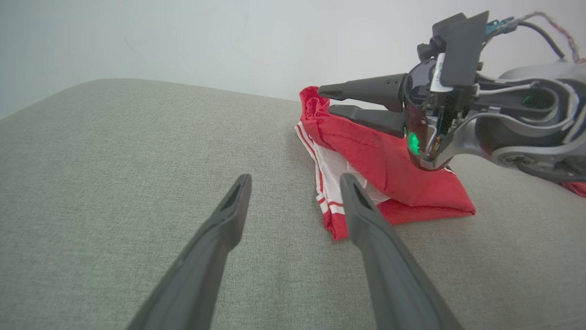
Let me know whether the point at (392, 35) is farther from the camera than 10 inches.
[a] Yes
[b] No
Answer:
[a] Yes
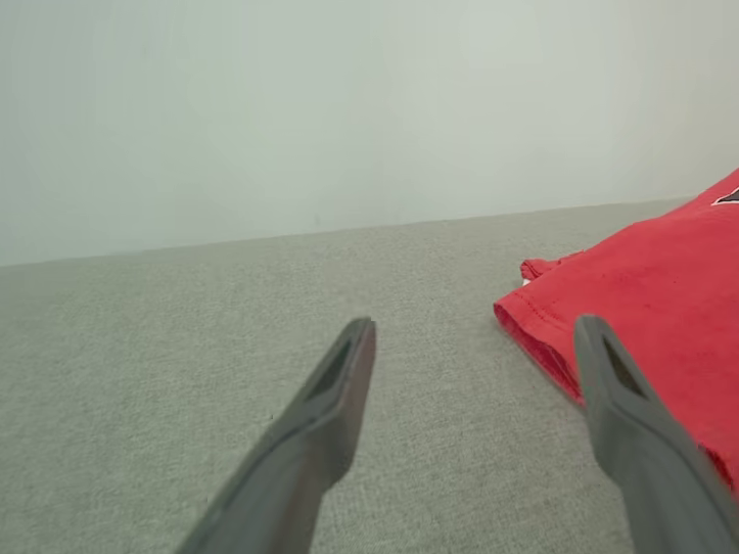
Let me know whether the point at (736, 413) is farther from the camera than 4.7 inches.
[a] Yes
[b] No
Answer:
[a] Yes
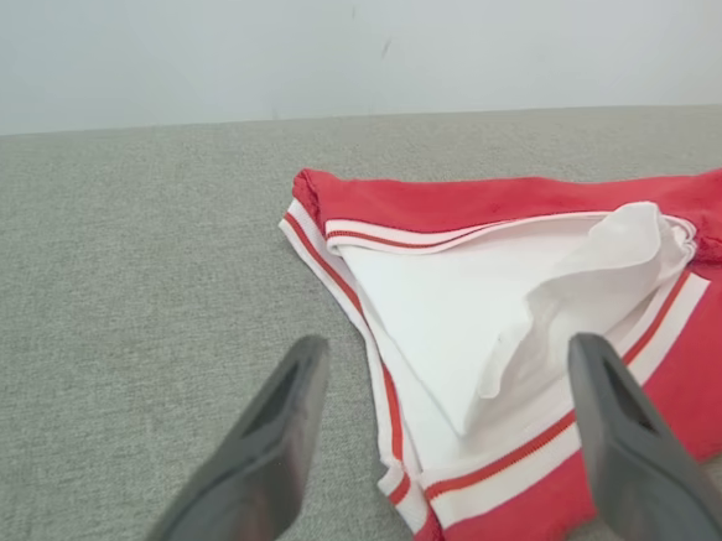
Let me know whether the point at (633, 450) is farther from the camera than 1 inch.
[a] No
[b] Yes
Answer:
[b] Yes
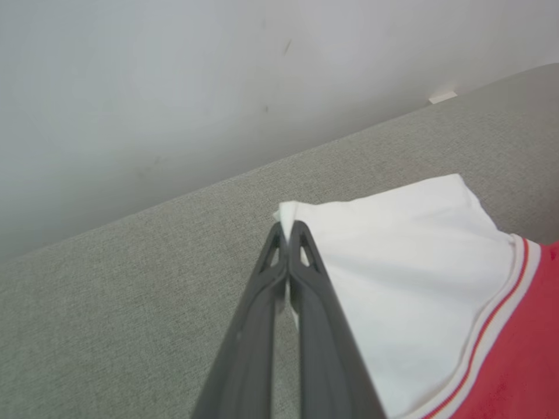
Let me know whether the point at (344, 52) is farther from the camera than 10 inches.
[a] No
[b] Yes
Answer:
[b] Yes
